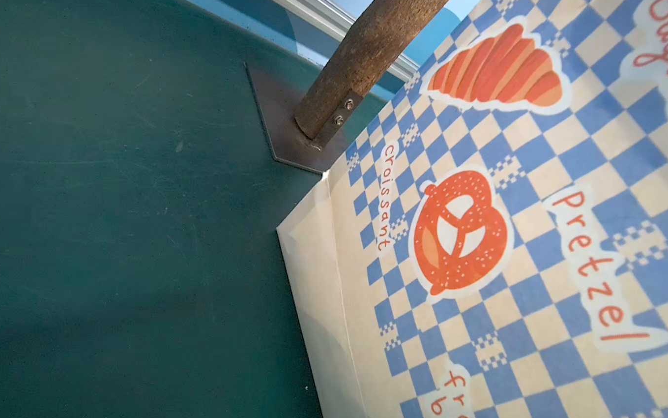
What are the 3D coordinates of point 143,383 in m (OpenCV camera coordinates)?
(-0.097, 0.084, 0.172)

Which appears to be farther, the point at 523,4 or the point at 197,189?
the point at 197,189

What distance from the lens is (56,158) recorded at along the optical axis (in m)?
0.214

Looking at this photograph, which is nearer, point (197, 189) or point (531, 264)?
point (531, 264)

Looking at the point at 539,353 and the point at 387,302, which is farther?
the point at 387,302

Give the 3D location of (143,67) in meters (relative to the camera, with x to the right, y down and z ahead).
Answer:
(-0.155, -0.108, 0.299)

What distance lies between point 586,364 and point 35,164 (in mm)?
281

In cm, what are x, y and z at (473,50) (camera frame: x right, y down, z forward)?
(7.1, -7.4, 16.8)

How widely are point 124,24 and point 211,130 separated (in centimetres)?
11.1

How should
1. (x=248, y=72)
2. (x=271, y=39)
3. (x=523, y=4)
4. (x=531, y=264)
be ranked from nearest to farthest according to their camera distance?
(x=531, y=264) < (x=523, y=4) < (x=248, y=72) < (x=271, y=39)

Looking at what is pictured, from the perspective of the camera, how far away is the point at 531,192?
129 mm

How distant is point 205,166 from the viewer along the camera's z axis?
279 millimetres

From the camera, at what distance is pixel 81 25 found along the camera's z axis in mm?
284

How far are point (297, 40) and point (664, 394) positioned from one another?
20.12 inches

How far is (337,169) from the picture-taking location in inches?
9.38

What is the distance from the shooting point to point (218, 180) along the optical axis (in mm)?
279

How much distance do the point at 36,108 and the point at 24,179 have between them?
2.04 inches

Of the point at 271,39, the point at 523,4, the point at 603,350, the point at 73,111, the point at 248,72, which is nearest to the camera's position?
the point at 603,350

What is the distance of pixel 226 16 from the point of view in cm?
42.8

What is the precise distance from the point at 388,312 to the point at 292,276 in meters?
0.107

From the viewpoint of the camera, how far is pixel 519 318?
120mm

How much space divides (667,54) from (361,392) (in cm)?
18.9

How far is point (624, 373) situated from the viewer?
9.1 cm
